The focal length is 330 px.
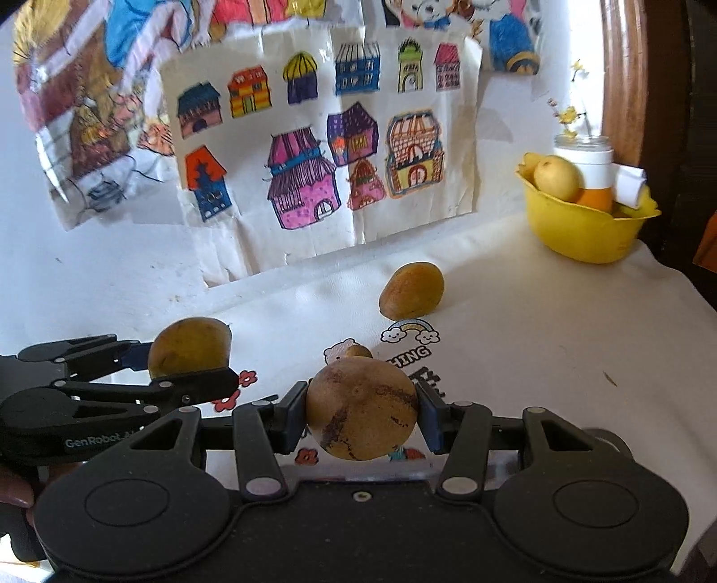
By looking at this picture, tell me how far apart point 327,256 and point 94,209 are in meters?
0.291

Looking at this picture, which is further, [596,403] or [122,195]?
[122,195]

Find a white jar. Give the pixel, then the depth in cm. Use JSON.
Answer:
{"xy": [587, 163], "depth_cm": 30.8}

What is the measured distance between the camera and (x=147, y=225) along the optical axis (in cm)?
30.5

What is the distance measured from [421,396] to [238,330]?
0.975 feet

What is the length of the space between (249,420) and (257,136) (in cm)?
30.3

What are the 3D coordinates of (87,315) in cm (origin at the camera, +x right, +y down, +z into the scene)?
(-35.3, 0.8, 32.3)

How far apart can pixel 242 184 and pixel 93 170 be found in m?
0.171

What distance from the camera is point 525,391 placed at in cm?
26.8

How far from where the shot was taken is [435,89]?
0.329 metres

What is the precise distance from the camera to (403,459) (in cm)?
23.2

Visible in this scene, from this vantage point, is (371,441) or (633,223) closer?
(371,441)

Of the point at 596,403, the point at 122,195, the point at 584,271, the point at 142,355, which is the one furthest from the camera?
the point at 584,271

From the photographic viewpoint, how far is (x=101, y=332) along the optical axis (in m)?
0.345

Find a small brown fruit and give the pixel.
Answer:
[356,351]

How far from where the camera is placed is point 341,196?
1.201 ft

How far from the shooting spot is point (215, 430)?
0.285 ft

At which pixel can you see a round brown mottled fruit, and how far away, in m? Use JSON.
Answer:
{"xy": [362, 411], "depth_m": 0.113}

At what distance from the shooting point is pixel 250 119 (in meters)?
0.280

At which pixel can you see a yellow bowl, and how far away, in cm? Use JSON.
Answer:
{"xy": [577, 233], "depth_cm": 34.0}

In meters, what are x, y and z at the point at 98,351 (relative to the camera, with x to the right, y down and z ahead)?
(-0.174, 0.028, 0.170)
